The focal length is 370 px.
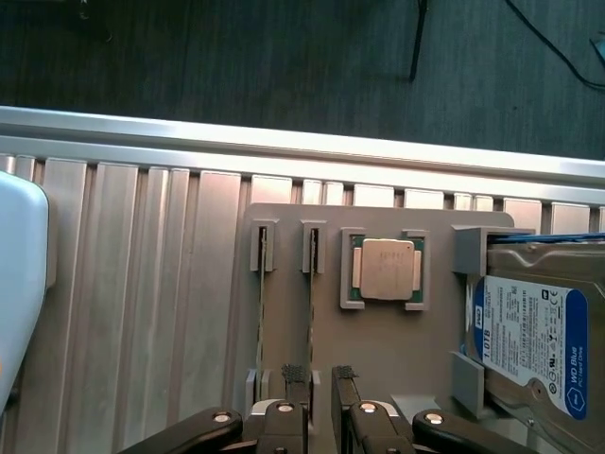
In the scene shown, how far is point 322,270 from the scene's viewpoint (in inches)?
10.14

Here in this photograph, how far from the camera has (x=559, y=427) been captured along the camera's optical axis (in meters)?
0.179

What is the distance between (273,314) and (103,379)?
5.53 inches

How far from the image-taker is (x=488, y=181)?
0.973 feet

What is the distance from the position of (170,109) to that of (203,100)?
0.101 metres

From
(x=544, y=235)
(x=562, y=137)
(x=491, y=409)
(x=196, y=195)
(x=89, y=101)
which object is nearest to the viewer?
(x=544, y=235)

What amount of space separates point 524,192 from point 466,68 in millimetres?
1055

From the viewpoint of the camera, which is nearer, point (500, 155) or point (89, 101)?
point (500, 155)

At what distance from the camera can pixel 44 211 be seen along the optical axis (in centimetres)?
24.8

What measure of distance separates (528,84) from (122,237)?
1.328 meters

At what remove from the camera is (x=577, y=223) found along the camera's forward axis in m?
0.297

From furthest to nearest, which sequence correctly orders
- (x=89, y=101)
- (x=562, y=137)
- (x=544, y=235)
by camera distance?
(x=562, y=137), (x=89, y=101), (x=544, y=235)

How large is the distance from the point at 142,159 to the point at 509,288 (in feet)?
0.898

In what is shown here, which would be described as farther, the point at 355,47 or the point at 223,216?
the point at 355,47

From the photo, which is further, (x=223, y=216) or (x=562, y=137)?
(x=562, y=137)

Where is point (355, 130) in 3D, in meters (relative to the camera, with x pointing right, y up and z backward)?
(0.166, 0.310, -1.138)

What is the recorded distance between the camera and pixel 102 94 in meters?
1.101

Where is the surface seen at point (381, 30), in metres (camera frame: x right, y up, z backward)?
(0.250, 0.630, -1.159)

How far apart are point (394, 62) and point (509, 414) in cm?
113.4

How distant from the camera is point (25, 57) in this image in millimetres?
1103

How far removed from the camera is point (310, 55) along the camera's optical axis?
1.142 metres

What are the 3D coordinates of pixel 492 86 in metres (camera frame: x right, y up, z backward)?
(0.607, 0.460, -1.170)

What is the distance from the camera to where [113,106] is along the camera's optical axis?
1099 mm
